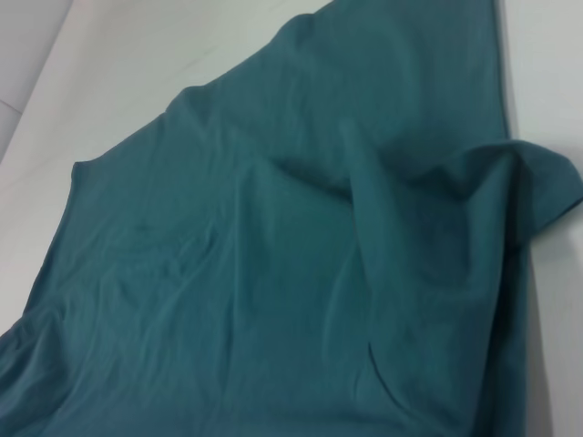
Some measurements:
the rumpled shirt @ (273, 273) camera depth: 0.358 m.
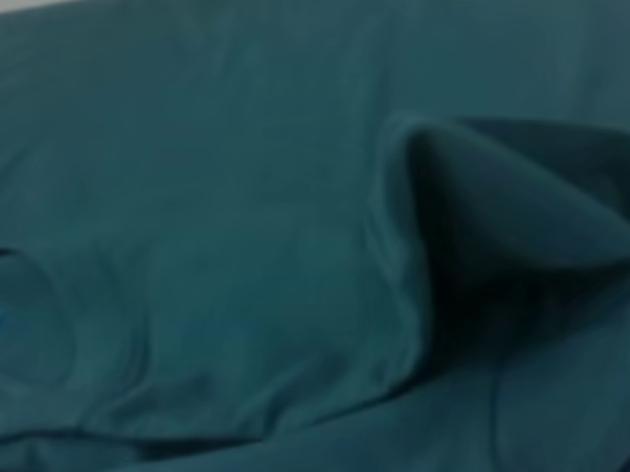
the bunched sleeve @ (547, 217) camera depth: 0.271 m.
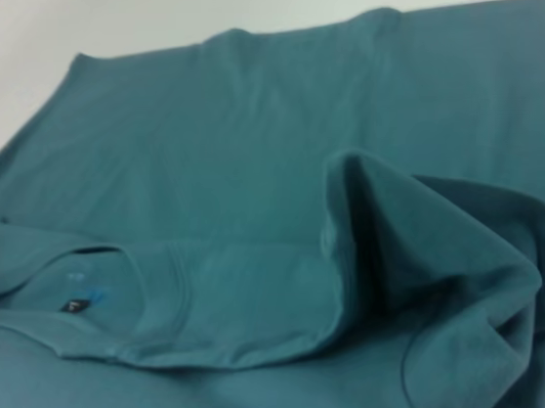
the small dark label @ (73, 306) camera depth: 0.421 m.
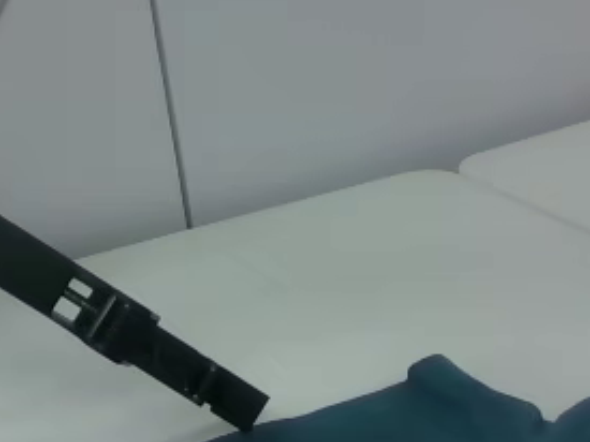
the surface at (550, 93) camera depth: 0.947 m.
